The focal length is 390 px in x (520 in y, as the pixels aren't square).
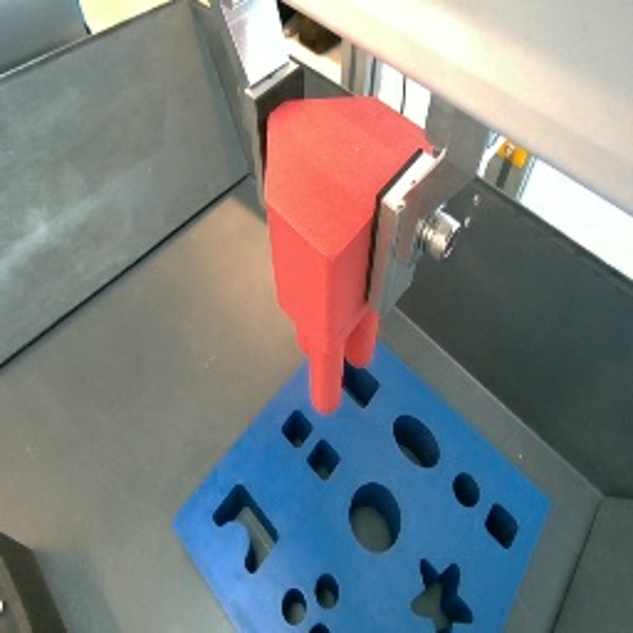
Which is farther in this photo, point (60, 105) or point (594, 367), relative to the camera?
point (60, 105)

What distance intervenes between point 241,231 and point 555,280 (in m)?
0.39

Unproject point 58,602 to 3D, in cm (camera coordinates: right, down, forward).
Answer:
(-22.1, 18.9, 33.7)

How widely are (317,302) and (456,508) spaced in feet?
0.89

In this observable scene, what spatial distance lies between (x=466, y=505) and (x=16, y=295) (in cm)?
52.2

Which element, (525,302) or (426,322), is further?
(426,322)

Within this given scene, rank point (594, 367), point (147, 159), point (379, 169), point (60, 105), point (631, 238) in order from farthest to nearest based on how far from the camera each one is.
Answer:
point (631, 238) → point (147, 159) → point (60, 105) → point (594, 367) → point (379, 169)

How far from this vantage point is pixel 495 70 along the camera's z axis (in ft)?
0.21

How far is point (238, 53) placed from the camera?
0.12 m

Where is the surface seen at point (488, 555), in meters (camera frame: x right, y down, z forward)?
(0.144, 0.145, 0.308)

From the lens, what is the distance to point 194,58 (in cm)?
52.6

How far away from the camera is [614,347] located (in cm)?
31.8

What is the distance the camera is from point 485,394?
431 millimetres

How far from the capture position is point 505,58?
2.49 inches

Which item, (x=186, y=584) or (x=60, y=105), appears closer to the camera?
(x=186, y=584)

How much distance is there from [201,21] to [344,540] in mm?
510

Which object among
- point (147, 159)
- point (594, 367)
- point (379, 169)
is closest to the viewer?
point (379, 169)

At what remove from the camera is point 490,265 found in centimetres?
36.7

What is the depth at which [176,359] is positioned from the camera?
17.80 inches

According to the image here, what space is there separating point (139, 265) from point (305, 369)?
0.907 feet

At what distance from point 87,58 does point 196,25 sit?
0.477 feet

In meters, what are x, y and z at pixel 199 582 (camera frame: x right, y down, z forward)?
(-0.099, 0.180, 0.344)

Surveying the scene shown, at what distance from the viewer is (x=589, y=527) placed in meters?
0.37
